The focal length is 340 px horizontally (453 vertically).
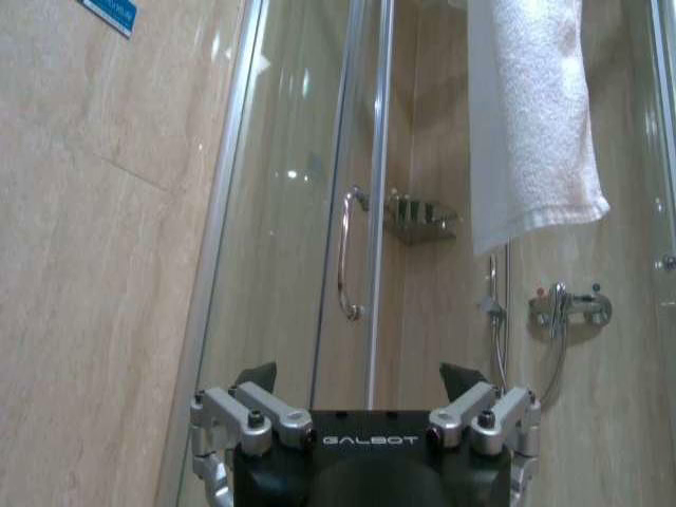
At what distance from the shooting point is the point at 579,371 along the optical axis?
1.010 meters

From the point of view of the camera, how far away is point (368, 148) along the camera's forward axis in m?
0.580

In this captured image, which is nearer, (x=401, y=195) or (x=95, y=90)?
(x=95, y=90)

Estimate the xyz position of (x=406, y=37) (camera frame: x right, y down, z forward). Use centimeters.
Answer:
(30.2, -78.1, 161.7)

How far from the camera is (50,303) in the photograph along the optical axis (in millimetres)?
610

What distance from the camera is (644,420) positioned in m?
0.904

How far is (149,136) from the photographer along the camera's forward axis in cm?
75.5

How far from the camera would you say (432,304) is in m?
1.395

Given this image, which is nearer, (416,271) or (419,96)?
(416,271)

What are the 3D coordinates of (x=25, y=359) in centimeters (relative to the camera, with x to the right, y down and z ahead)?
(-53.9, 13.0, 58.2)

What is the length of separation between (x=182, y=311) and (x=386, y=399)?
87.0cm

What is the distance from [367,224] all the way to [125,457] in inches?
23.47

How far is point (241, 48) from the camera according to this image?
93.2cm

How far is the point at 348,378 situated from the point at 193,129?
0.617 metres

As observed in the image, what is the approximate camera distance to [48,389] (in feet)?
1.968

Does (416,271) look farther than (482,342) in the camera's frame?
Yes

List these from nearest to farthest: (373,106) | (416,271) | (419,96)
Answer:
1. (373,106)
2. (416,271)
3. (419,96)

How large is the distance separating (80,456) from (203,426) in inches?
26.52

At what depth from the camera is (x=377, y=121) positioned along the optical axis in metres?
0.580

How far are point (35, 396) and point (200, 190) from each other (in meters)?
0.431

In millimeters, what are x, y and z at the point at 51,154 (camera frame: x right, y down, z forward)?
(-535, -143, 627)

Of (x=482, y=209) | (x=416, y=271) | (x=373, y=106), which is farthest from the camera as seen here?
(x=416, y=271)

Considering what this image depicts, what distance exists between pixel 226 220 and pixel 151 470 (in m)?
0.437
